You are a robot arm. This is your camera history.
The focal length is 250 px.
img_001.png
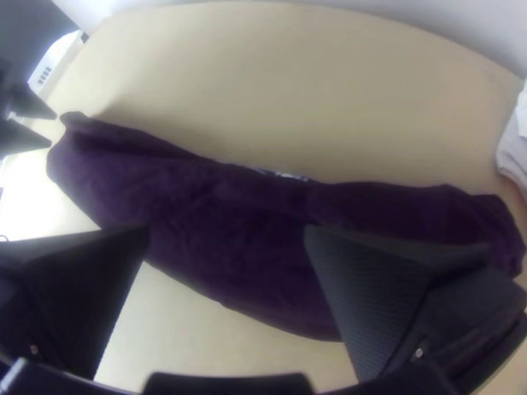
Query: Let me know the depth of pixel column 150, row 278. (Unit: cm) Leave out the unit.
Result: 25.2
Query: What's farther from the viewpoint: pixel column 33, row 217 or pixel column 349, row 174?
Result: pixel column 33, row 217
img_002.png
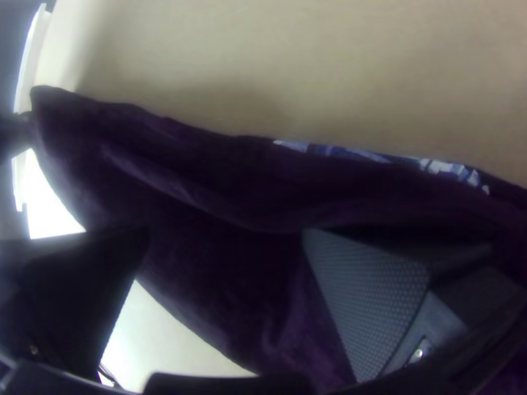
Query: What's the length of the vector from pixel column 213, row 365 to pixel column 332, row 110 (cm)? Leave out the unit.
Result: 16.1
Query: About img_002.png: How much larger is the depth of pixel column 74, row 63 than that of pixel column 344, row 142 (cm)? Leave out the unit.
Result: 6.0
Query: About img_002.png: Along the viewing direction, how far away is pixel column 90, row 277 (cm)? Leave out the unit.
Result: 6.0
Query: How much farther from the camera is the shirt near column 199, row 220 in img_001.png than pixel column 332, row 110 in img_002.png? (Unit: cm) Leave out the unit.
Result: 12.7
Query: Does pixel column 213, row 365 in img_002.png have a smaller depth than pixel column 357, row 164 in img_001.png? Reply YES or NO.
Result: YES.
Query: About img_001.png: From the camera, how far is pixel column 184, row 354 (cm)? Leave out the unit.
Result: 22.2
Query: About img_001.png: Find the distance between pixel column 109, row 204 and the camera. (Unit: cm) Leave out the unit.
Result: 24.1
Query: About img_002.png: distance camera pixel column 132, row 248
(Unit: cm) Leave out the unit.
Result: 8.6
